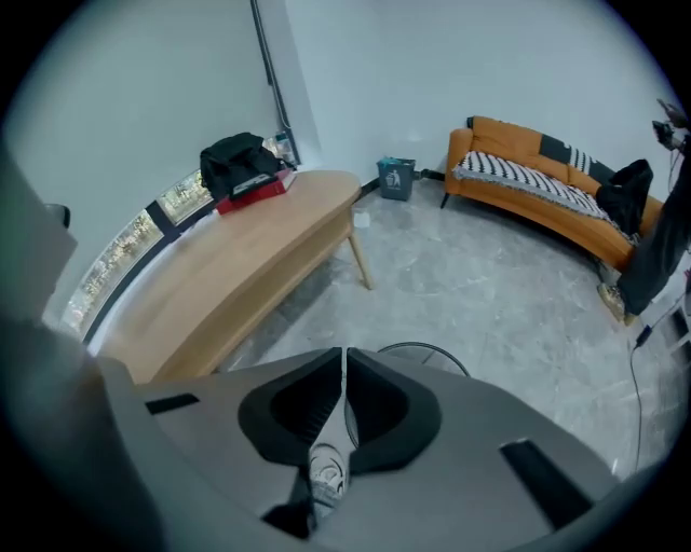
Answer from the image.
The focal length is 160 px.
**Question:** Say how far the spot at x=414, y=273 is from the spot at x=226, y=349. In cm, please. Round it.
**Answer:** The spot at x=414, y=273 and the spot at x=226, y=349 are 73 cm apart.

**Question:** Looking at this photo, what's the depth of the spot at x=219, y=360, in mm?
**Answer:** From the lens, the spot at x=219, y=360 is about 237 mm away.

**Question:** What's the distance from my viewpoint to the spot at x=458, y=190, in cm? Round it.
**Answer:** Along the camera's viewing axis, the spot at x=458, y=190 is 82 cm out.

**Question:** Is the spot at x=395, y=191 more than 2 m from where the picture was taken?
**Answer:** No

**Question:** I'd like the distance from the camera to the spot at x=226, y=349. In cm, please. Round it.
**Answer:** The range from the camera to the spot at x=226, y=349 is 25 cm.

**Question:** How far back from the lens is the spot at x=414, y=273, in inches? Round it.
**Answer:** The spot at x=414, y=273 sits 28 in from the camera.

